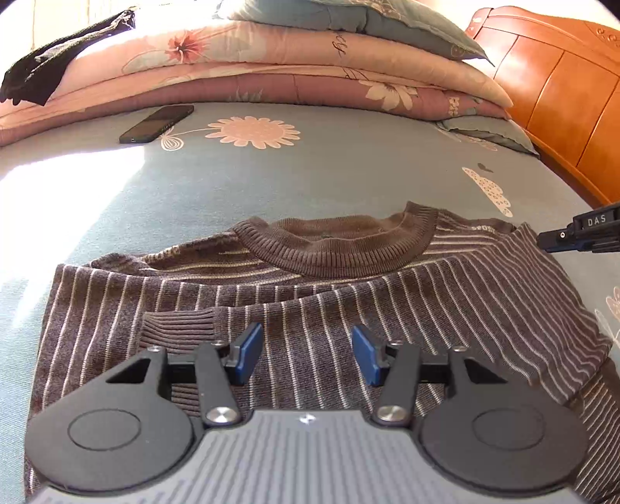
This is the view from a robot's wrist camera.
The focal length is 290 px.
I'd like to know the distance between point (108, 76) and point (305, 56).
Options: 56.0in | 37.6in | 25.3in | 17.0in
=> 17.0in
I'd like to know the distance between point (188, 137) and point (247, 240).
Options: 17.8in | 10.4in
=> 10.4in
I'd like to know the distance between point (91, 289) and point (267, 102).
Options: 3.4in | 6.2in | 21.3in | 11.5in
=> 21.3in
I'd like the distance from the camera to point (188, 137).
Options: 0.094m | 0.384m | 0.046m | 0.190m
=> 0.384m
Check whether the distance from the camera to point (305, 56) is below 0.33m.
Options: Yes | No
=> No
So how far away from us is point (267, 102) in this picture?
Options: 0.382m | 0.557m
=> 0.557m
